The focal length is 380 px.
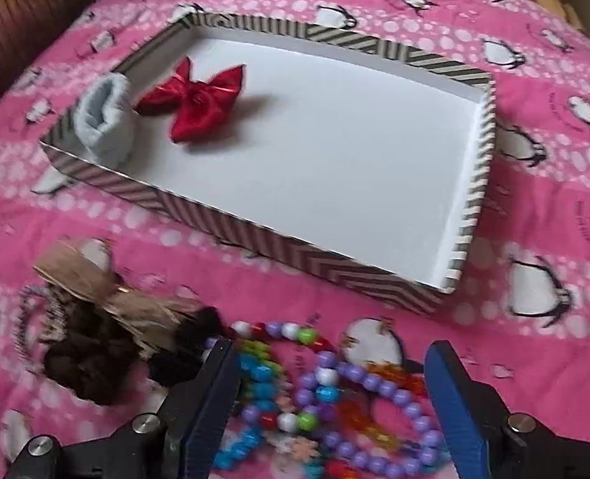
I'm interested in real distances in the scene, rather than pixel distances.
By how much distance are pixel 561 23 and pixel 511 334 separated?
1.523 ft

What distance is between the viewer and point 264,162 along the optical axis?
27.4 centimetres

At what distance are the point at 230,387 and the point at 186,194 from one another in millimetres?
190

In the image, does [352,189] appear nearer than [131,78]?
Yes

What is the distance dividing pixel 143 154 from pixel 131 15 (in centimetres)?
29.5

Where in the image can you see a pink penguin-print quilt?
[558,259]

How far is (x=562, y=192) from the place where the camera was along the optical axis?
10.01 inches

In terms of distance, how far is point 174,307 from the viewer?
190 mm

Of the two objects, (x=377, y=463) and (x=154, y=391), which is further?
(x=154, y=391)

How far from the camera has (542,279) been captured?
215 millimetres

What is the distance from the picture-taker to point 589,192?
0.829 feet

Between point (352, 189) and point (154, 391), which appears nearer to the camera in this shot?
point (154, 391)

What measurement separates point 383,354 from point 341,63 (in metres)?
0.274

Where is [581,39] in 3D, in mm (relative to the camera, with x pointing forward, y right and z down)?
(365, 392, -290)

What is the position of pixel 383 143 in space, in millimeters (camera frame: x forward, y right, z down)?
(281, 67, -74)

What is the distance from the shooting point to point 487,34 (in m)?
0.354

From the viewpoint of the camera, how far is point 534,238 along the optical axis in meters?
0.233

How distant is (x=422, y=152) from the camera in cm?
27.6
